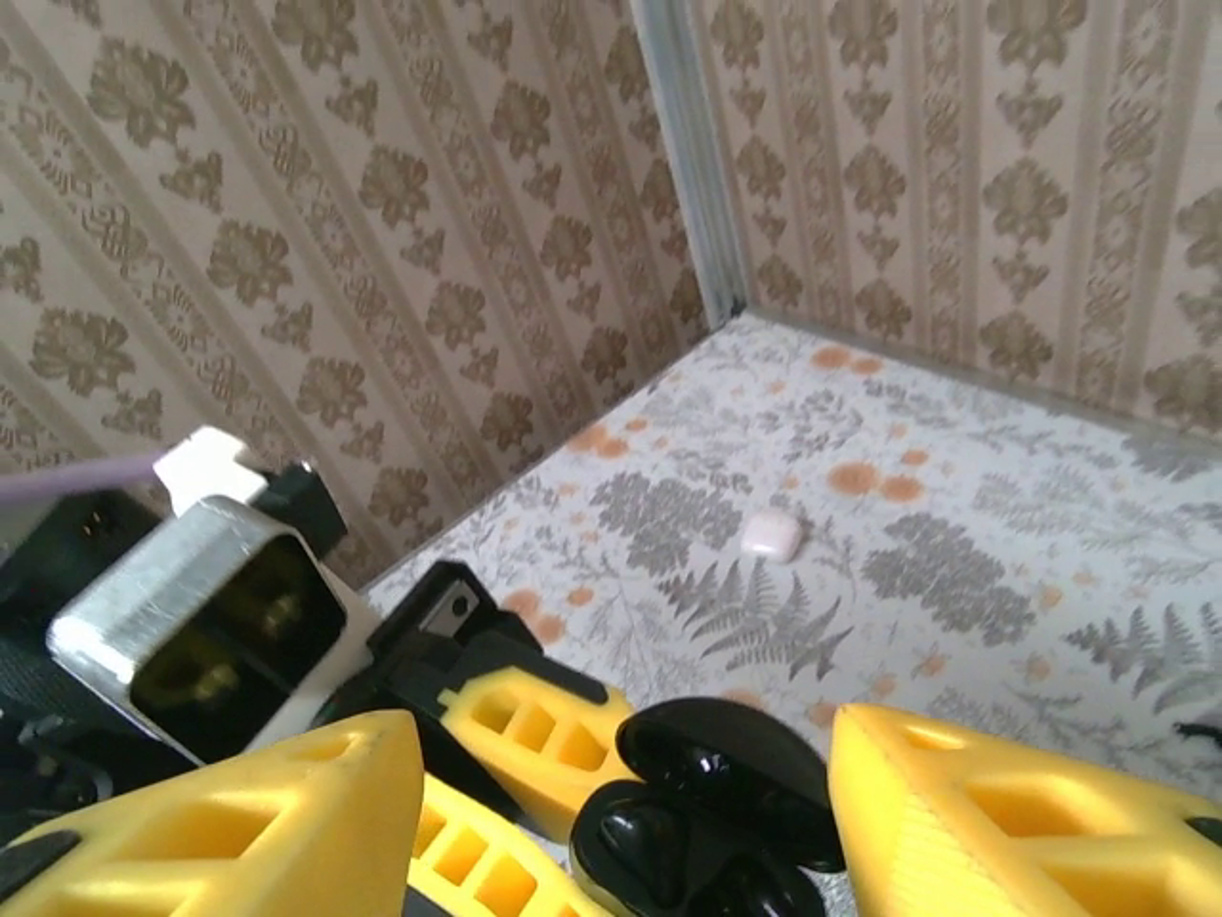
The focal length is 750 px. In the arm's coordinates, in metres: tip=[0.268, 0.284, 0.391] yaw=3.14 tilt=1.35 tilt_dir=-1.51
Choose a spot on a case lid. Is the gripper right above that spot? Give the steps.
Case lid: at (718, 753)
Going straight down, the gripper lands at: (715, 914)
Gap right in the image ~ 0.006 m
Gap up in the image ~ 0.020 m
Image right, in the arm's axes = (cos(yaw), sin(yaw)) = (cos(3.14), sin(3.14)) = (-1.000, 0.002)
Image up, in the arm's axes = (-sin(yaw), cos(yaw)) = (-0.002, -1.000)
Move = gap right * image right + gap up * image up = 0.006 * (-1.000, 0.002) + 0.020 * (-0.002, -1.000) = (-0.006, -0.020) m
New position = tip + move = (0.268, 0.284) + (-0.006, -0.020) = (0.262, 0.264) m
Distance to move = sqrt((-0.006)**2 + (-0.020)**2) = 0.021 m
Lined up (within 0.02 m)? 0.021 >= 0.02, so no
